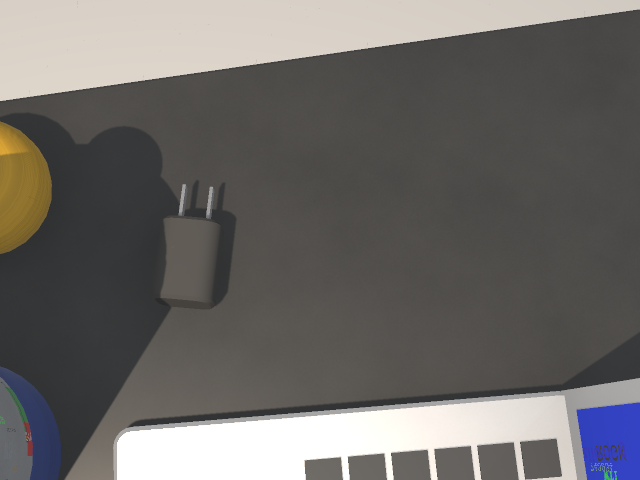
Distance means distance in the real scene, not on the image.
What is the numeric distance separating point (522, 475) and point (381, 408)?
67 millimetres

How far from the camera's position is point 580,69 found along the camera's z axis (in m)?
0.421

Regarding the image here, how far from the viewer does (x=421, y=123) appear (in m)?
0.413

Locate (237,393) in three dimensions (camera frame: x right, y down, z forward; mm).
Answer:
(-38, 70, 380)

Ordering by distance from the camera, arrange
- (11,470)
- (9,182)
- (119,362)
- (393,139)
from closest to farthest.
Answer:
(11,470)
(9,182)
(119,362)
(393,139)

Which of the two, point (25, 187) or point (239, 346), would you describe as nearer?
point (25, 187)

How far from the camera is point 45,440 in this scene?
0.352 meters

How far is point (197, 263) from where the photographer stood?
36.7cm

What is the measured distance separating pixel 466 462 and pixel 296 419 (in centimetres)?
7.6

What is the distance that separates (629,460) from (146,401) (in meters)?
0.207

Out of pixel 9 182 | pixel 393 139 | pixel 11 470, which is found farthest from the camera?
pixel 393 139

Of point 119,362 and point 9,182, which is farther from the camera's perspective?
point 119,362

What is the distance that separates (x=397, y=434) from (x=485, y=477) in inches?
1.65

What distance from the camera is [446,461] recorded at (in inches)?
14.22

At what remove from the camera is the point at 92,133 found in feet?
1.342

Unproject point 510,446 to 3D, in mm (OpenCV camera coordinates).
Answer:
(83, 90, 363)

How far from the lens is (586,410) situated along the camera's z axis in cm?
35.2

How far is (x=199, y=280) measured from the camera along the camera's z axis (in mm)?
365

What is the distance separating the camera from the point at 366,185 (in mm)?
405

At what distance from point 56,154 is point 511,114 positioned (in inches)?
8.89

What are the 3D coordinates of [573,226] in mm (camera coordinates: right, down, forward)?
(123, -7, 401)

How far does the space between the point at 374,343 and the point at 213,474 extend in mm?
93
